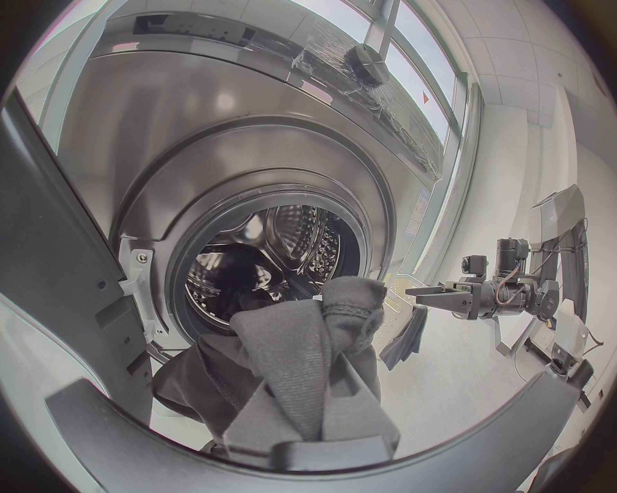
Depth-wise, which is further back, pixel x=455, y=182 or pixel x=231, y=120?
pixel x=455, y=182
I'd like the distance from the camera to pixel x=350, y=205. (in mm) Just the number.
227
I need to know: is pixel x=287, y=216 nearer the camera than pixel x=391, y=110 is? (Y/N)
N
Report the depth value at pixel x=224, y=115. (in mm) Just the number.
108
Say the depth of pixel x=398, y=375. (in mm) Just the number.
611
